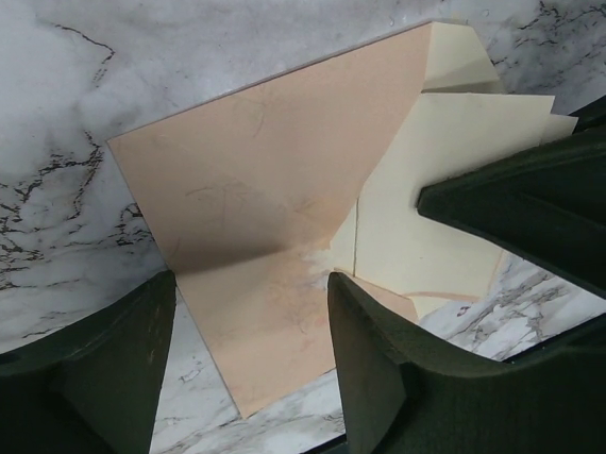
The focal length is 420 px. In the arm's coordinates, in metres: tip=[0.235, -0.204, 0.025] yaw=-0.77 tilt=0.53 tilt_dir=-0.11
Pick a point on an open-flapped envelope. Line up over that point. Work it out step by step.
Open-flapped envelope: at (285, 181)
Where the gripper would land: (237, 261)
Gap right in the image ~ 0.019 m
Gap up in the image ~ 0.031 m
Image right, in the arm's axes = (cos(yaw), sin(yaw)) = (cos(-0.77), sin(-0.77)) = (0.718, -0.696)
Image up, in the arm's axes = (-sin(yaw), cos(yaw)) = (0.696, 0.718)
Move = gap right * image right + gap up * image up = 0.019 * (0.718, -0.696) + 0.031 * (0.696, 0.718) = (0.035, 0.009) m
New position = tip + move = (0.235, -0.204) + (0.035, 0.009) = (0.270, -0.195) m
Distance to move = sqrt(0.035**2 + 0.009**2) = 0.036 m
Lined up already (within 0.02 m)? 0.036 >= 0.02, so no
